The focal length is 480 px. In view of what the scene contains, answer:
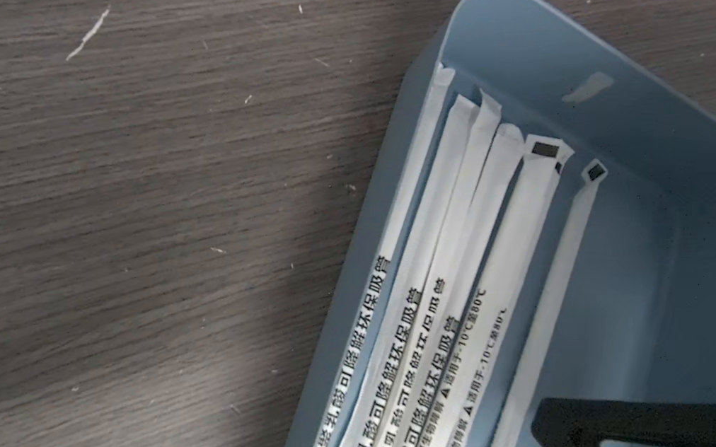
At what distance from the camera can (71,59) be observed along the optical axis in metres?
0.16

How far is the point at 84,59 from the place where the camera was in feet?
0.52

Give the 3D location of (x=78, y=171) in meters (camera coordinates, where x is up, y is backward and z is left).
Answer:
(0.018, -0.152, 0.097)

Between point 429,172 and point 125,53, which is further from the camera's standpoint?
point 429,172

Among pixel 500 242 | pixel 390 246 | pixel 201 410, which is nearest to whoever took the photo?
pixel 201 410

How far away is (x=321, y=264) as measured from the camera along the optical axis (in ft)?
0.63

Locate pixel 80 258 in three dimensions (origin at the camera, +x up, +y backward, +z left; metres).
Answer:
(-0.011, -0.148, 0.096)

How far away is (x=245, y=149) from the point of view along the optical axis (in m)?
0.18

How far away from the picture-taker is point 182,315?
0.16 metres

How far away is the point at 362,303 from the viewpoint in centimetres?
17.6

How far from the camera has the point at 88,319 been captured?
0.15 metres

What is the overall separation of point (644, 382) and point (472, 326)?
0.11 meters

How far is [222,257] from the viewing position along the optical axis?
17.2cm

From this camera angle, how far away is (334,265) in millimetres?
194

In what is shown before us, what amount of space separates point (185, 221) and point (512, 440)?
0.16 m

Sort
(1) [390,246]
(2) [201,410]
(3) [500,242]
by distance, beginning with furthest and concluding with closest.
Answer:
1. (3) [500,242]
2. (1) [390,246]
3. (2) [201,410]

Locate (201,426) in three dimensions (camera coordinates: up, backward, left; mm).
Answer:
(-70, -161, 57)

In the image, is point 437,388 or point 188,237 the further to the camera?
point 437,388

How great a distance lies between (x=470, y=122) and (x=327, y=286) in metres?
0.09

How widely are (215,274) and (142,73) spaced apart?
2.90 inches

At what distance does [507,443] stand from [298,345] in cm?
10.3

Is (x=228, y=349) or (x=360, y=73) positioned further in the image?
(x=360, y=73)

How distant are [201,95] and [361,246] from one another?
0.264 ft
